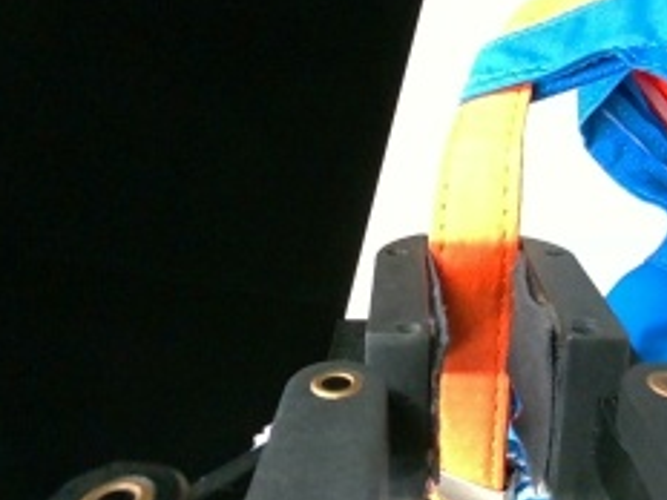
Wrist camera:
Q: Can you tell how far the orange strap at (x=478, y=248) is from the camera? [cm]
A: roughly 10.7 cm
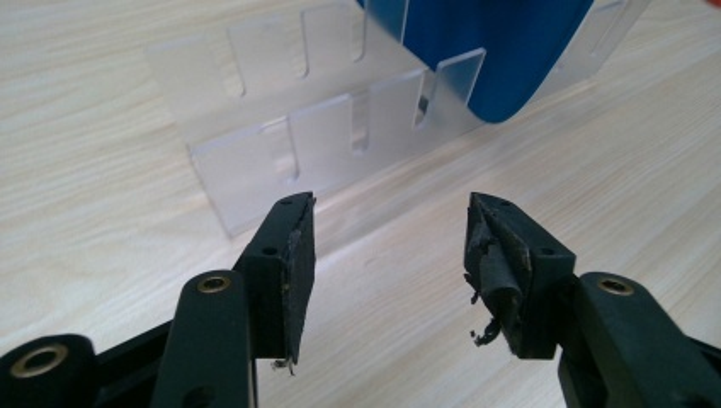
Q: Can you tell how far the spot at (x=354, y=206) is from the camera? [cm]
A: roughly 20.6 cm
